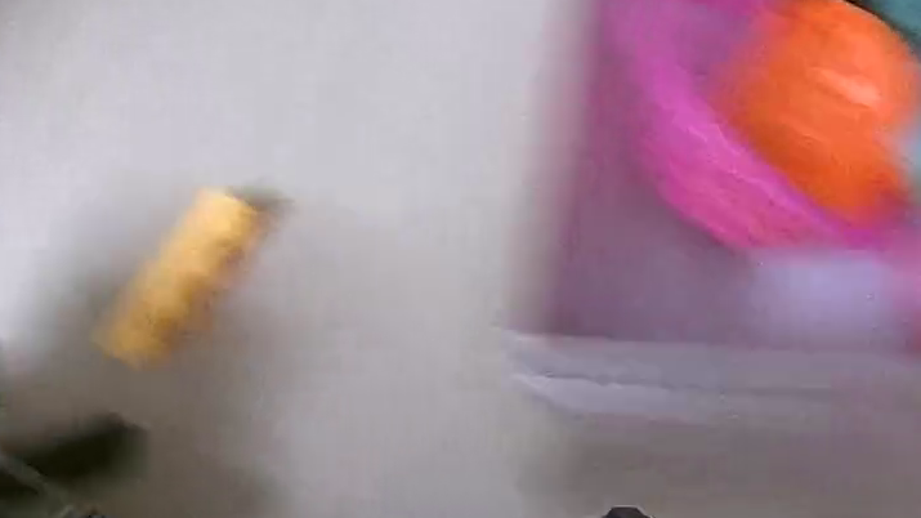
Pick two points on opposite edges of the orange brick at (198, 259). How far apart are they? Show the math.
Physical size ≈ 6.5 cm
Opposite edges: (121, 360), (247, 197)
Size in the image = √((247 − 121)² + (360 − 197)²) = 206 px
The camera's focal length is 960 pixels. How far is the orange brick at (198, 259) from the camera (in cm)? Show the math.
Depth = focal length × physical size ÷ size in the image = 960 × 6.5 ÷ 206 = 30.3 cm
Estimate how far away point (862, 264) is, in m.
0.196
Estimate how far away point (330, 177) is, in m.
0.286
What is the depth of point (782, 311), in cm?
20.2
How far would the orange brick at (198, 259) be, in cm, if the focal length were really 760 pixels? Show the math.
Depth = focal length × physical size ÷ size in the image = 760 × 6.5 ÷ 206 = 24.0 cm
